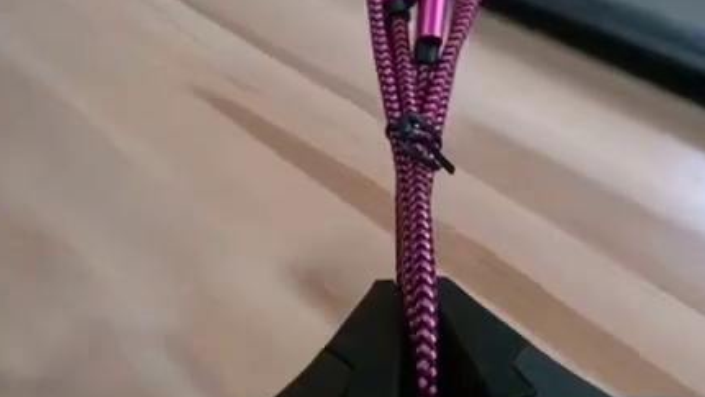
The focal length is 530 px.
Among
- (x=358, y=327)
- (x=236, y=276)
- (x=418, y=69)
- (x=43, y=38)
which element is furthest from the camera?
(x=43, y=38)

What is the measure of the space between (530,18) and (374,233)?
0.505 ft

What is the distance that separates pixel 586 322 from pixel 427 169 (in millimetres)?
121

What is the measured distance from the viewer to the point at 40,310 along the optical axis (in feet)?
0.657

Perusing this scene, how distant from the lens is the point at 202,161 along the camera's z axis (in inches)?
9.39

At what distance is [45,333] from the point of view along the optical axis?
195 mm

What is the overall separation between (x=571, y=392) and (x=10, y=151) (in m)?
0.265

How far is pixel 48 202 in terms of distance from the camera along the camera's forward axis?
230 mm

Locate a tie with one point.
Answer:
(417, 140)

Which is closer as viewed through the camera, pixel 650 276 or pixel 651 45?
pixel 650 276

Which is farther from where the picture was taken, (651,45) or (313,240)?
(651,45)

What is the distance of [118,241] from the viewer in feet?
0.710

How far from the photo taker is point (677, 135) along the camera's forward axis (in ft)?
0.762

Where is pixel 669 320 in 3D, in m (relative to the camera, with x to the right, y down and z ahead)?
(0.112, 0.043, 0.184)

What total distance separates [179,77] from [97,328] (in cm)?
13.2

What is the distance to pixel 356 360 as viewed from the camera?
71 millimetres

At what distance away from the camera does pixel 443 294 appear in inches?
3.84

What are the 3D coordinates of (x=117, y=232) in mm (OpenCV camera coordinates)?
(-96, 14, 219)
